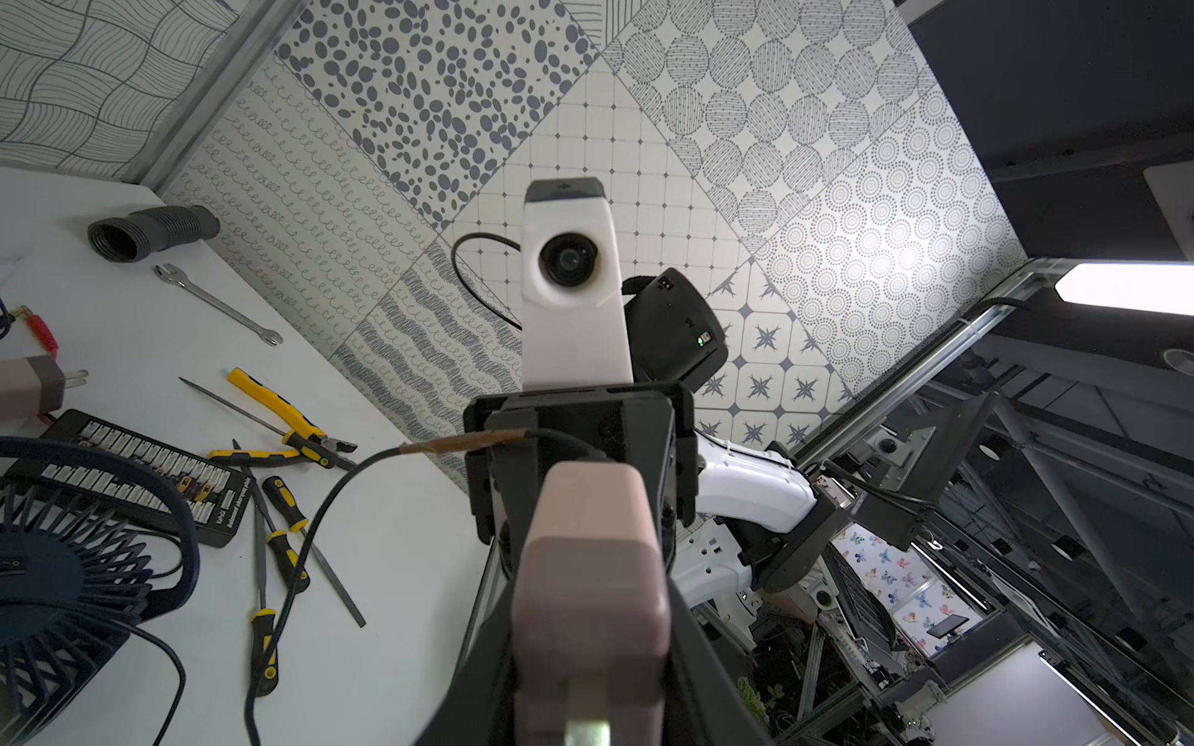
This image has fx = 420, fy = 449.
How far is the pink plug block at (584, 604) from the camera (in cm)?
7.2
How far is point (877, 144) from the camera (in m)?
0.616
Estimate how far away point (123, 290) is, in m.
0.468
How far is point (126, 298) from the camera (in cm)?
46.3
